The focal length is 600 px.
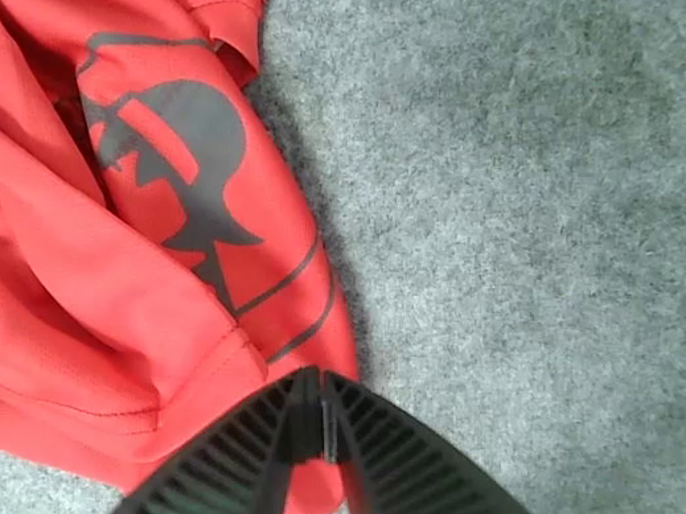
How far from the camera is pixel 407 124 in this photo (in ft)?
0.717

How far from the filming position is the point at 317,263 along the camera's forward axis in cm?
21.1

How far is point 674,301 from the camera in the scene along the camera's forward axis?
22.6 cm

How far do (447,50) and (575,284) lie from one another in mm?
99

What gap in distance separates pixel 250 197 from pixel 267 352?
53 millimetres

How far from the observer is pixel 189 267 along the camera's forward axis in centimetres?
20.5

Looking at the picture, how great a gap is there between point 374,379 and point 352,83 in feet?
0.375

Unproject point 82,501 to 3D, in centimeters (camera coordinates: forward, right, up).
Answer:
(26.1, -11.4, -10.7)

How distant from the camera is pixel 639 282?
0.225 meters

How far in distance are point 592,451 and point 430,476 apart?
0.181 m

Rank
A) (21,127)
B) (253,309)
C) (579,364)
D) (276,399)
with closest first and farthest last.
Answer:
1. (276,399)
2. (21,127)
3. (253,309)
4. (579,364)

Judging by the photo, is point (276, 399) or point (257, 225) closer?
point (276, 399)

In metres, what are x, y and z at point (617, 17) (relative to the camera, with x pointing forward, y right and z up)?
(0.207, 0.094, 0.082)

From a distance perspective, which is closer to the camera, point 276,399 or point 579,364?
point 276,399

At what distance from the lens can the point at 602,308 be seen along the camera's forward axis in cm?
22.8

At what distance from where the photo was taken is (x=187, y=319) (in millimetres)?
189

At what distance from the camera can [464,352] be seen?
23.5 cm

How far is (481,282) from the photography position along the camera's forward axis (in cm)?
22.9

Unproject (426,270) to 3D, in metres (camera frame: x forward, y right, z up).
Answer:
(0.229, 0.032, -0.005)

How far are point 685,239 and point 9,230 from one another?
236 millimetres

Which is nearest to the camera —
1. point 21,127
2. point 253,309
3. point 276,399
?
point 276,399

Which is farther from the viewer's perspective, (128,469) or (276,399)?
(128,469)

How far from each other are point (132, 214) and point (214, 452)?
11.8 cm
